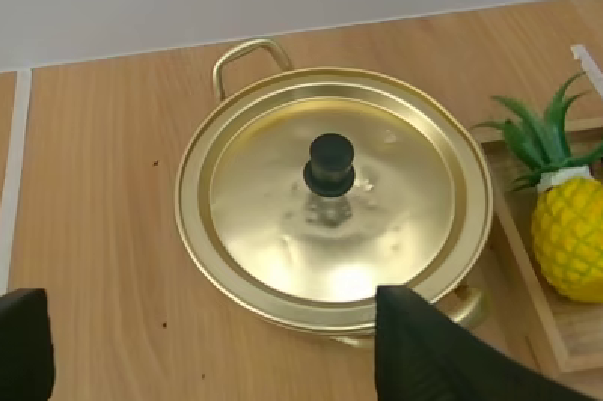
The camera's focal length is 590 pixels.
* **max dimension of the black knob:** 3.4 centimeters
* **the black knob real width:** 2.3 centimeters
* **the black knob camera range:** 29.7 centimeters
